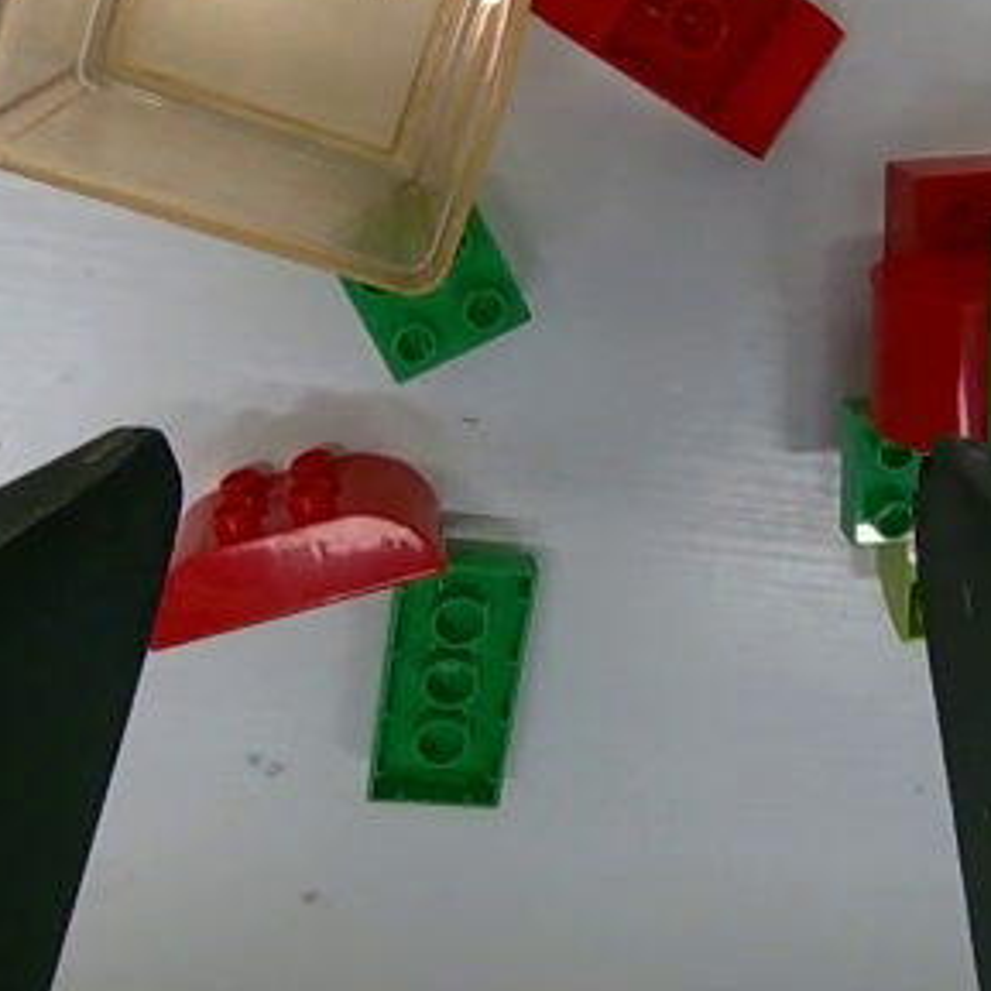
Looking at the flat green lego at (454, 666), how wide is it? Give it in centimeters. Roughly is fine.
Approximately 3 cm
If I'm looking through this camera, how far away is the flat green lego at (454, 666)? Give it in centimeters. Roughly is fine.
Approximately 31 cm
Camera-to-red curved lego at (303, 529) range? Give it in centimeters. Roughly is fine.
Approximately 27 cm
